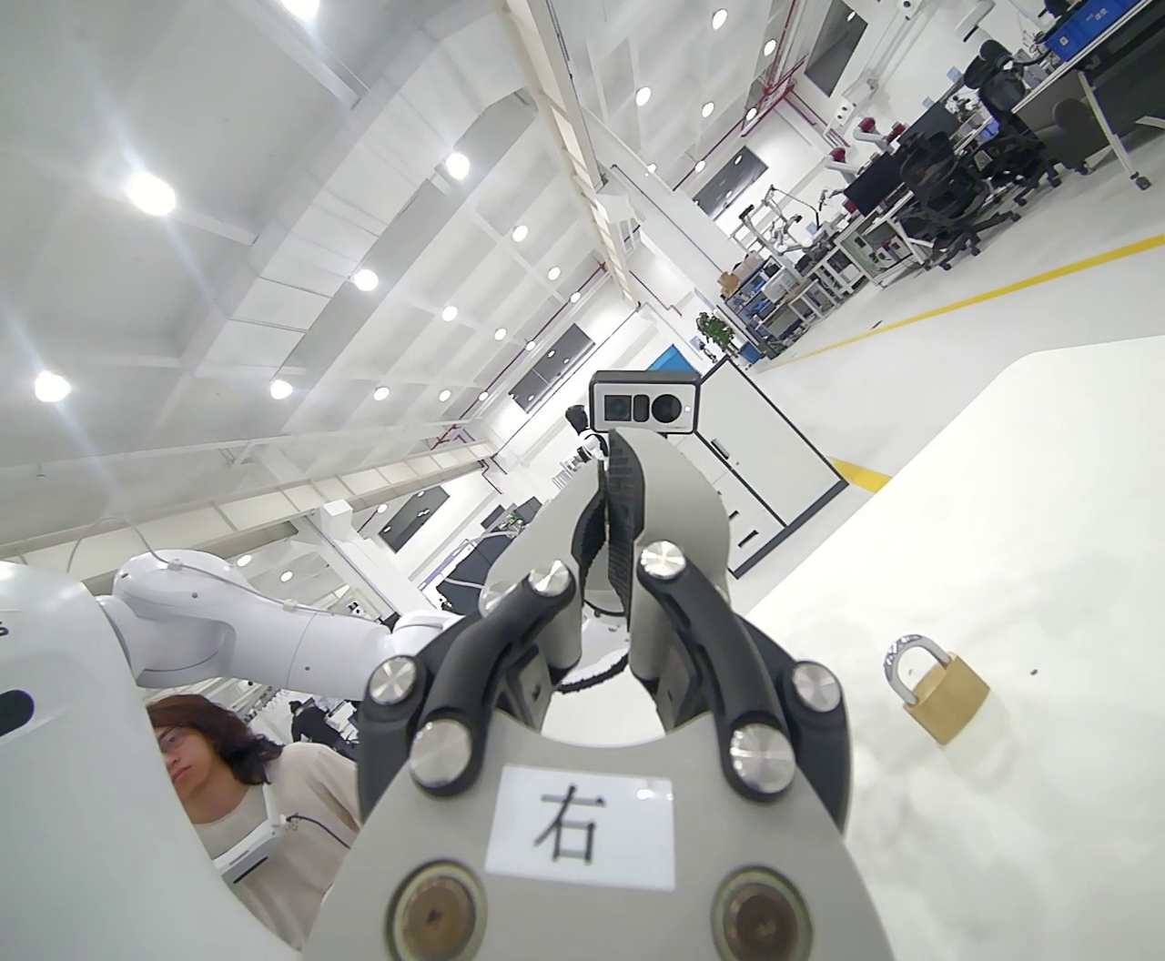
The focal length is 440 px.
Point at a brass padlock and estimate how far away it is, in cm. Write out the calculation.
Location: (948, 695)
Edges: (905, 709), (957, 656)
Apparent size = √((957 − 905)² + (709 − 656)²) = 74 px
Actual size ≈ 4.4 cm
Distance from the camera = focal length × actual size ÷ apparent size = 440 × 4.4 ÷ 74 = 26.2 cm
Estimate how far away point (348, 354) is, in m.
3.980
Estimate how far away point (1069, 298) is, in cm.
184.9
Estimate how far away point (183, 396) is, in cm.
295.1
